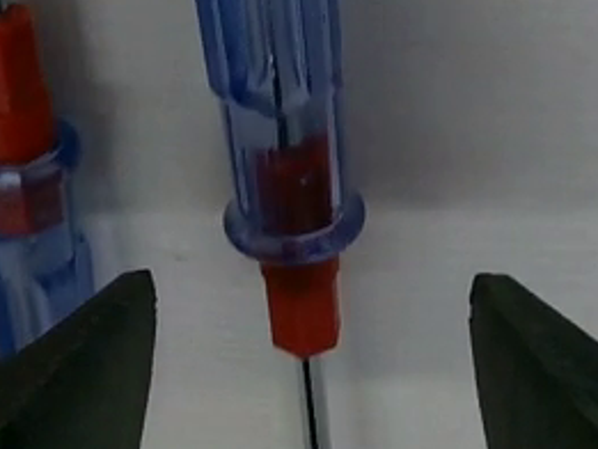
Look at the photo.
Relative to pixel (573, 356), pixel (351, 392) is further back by 9 cm.
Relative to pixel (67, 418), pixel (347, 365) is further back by 9 cm.
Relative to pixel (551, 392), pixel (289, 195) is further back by 4 cm.
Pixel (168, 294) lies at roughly 18 cm from the camera.
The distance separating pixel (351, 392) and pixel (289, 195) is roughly 7 cm.
